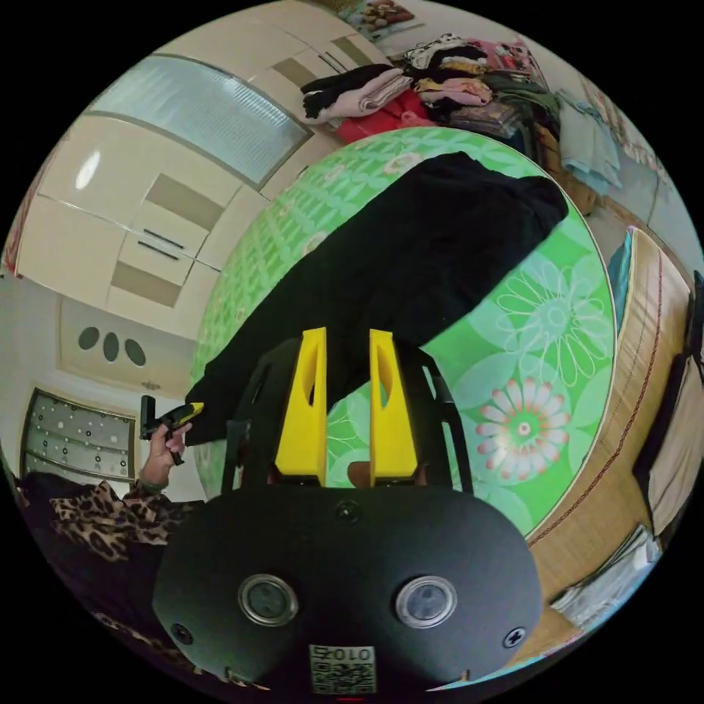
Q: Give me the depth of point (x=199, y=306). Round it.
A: 95 centimetres
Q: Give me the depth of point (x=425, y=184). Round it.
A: 21 centimetres
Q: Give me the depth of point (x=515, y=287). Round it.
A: 14 centimetres
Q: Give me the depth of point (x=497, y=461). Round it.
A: 12 centimetres
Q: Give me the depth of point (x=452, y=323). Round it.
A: 17 centimetres
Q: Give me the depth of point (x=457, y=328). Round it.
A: 17 centimetres
